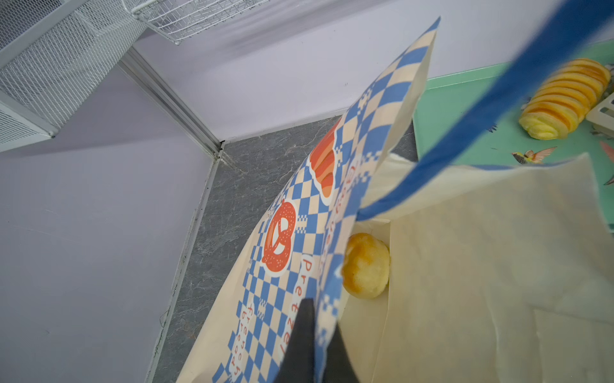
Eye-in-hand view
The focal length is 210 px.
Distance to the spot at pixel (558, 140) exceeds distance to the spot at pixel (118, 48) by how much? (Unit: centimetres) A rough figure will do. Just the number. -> 4
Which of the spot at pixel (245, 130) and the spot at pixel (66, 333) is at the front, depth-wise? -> spot at pixel (66, 333)
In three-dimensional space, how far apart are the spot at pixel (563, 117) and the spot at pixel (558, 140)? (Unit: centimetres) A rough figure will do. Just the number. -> 4
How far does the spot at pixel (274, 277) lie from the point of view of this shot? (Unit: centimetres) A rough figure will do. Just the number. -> 14
